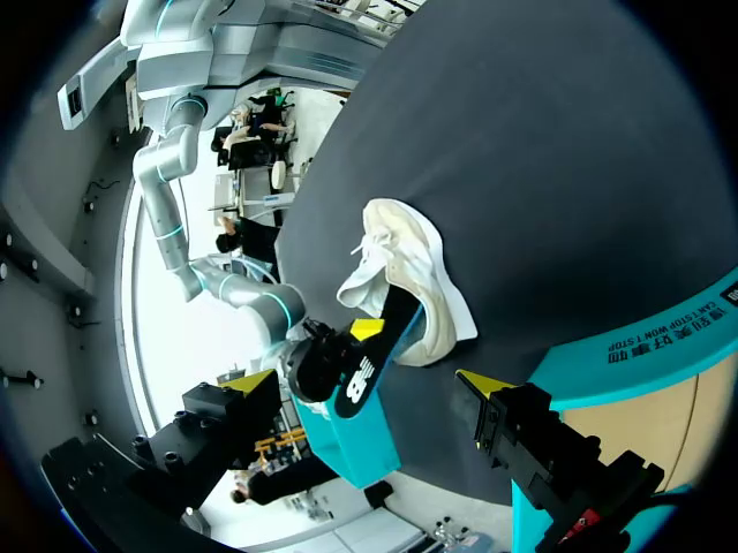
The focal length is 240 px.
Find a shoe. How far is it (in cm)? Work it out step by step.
Position in the image: (400, 247)
Edges: (362, 238), (459, 339)
Size in pixels = √((459 - 362)² + (339 - 238)²) = 140 px
True size ≈ 20.1 cm
Depth = focal length × true size / size in pixels = 240 × 20.1 / 140 = 34.5 cm
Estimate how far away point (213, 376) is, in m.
2.502
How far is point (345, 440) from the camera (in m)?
0.477
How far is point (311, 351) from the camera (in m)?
0.337
